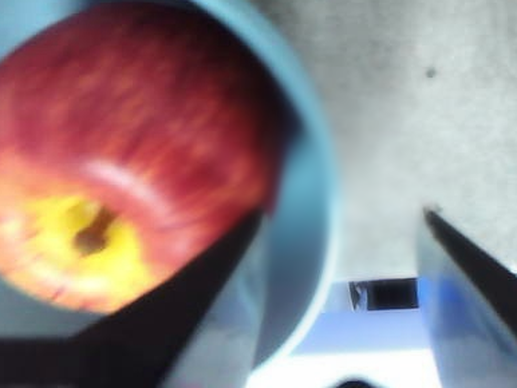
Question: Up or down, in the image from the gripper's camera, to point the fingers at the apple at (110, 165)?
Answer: up

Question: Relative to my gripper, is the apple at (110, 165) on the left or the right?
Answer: left

